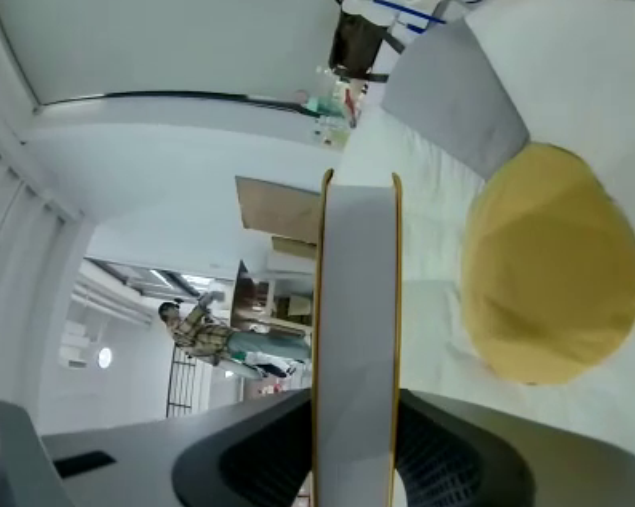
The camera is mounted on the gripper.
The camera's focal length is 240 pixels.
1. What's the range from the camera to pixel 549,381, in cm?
20.6 centimeters.
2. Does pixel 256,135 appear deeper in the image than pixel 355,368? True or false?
True.
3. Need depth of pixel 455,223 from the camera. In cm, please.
50.0 centimeters.
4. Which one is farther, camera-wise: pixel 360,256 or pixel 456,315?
Pixel 456,315.
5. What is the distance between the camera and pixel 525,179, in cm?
30.2 centimeters.
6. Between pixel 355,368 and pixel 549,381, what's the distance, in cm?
34.3 centimeters.
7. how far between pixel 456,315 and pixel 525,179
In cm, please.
30.6 centimeters.
